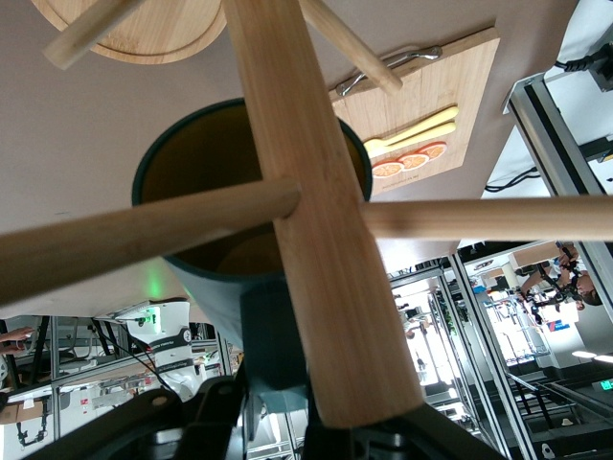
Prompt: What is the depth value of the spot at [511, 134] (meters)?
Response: Roughly 0.663 meters from the viewpoint.

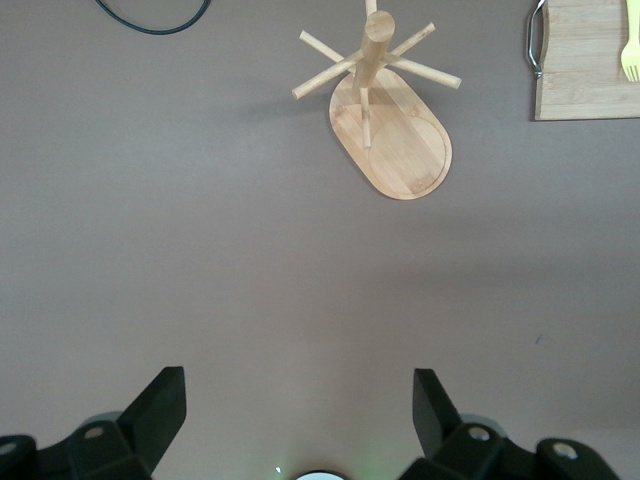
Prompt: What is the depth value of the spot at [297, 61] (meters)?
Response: Roughly 0.590 meters from the viewpoint.

